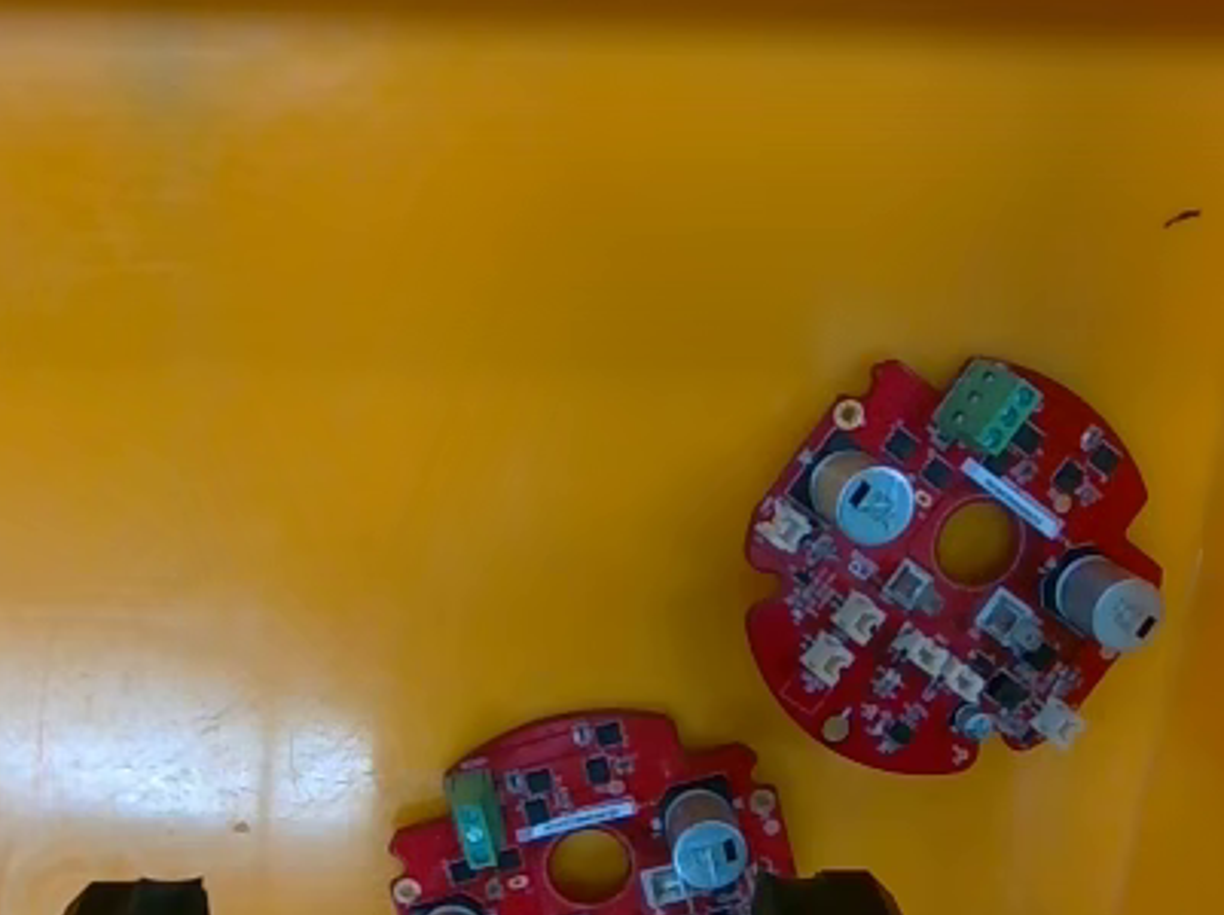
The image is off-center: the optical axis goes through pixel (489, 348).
What are the camera-frame x, y, z coordinates of the silver cylinder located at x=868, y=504, in millimeters? The axes are x right, y down, z forward.

73, 30, 230

